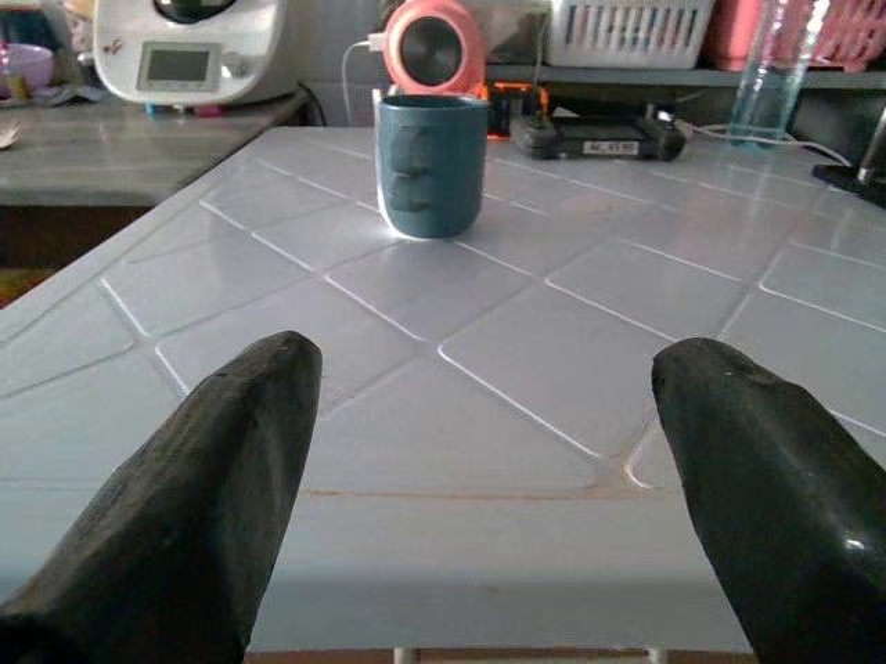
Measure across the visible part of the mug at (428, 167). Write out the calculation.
Physical size ≈ 7.3 cm
Edges: (377, 167), (483, 167)
Size in pixels = 483 - 377 = 106 px
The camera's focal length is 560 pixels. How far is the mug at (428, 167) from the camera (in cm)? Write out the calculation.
Depth = focal length * physical size / size in pixels = 560 * 7.3 / 106 = 38.6 cm
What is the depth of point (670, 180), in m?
0.58
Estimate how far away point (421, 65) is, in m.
0.74
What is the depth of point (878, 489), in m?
0.06
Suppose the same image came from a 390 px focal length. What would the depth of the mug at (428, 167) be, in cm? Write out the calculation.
Depth = focal length * physical size / size in pixels = 390 * 7.3 / 106 = 26.9 cm
